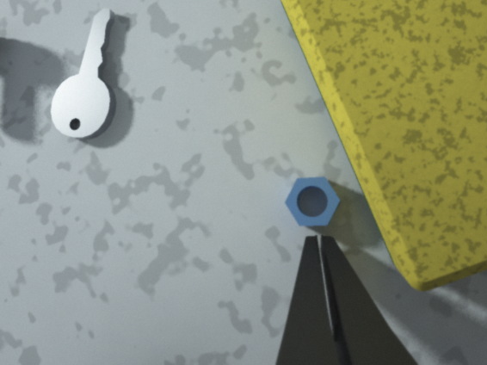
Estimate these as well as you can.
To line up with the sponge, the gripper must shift right.
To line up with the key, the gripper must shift left.
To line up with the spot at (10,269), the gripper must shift left.
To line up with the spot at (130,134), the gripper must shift left.
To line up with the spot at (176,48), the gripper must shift left.
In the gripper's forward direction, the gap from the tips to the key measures 0.034 m.
